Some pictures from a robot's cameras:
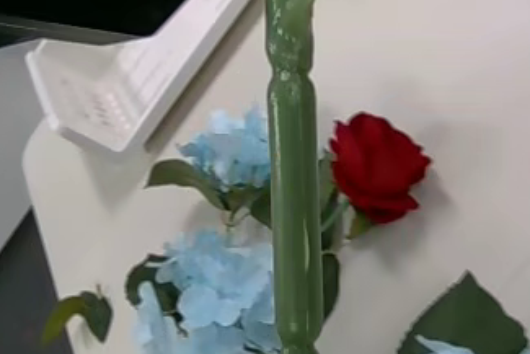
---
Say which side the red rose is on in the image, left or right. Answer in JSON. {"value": "right"}
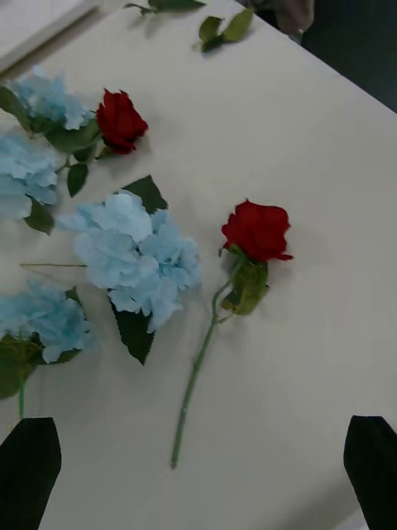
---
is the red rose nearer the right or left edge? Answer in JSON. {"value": "left"}
